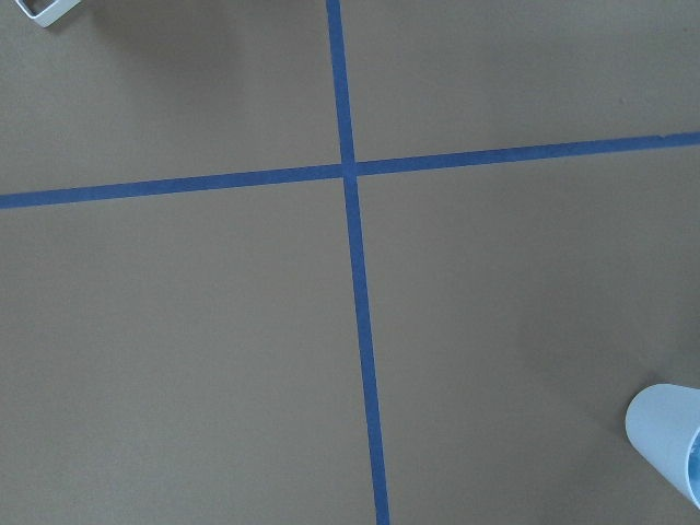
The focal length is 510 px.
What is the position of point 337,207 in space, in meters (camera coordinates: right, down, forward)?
(-0.010, -0.042, 0.370)

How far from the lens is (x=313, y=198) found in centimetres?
36.9

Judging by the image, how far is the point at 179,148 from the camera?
1.195ft

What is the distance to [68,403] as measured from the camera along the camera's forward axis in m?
0.369

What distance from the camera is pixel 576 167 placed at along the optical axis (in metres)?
0.375

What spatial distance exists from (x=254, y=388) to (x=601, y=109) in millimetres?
327

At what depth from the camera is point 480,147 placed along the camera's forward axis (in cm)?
37.2

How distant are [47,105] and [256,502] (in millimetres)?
324

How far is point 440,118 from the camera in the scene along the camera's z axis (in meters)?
0.370

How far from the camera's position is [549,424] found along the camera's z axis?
383mm

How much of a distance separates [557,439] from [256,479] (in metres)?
0.227

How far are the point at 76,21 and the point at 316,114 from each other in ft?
0.596

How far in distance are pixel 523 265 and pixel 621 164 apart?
0.104 metres

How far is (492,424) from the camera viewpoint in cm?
38.1

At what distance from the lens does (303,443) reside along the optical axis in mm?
376

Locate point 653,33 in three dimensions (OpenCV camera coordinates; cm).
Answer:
(22.4, -17.1, 37.3)

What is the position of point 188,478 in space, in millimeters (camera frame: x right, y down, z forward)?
(-119, 157, 374)

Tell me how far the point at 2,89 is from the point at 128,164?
10.3 cm
